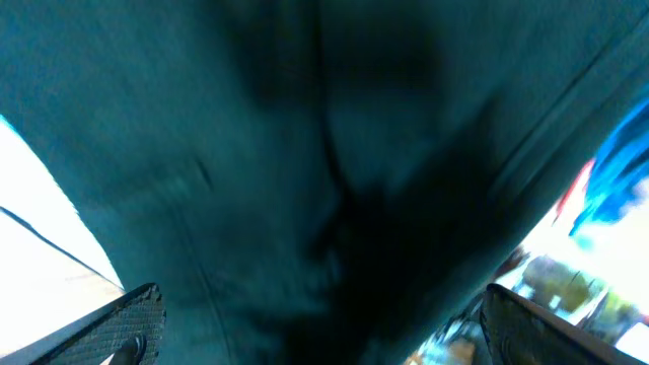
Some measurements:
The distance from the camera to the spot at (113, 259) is 15.2 cm.
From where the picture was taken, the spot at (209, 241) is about 17.1 cm away.
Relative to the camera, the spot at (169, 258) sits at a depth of 16.7 cm.
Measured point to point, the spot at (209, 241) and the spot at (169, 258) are 2.1 cm apart.
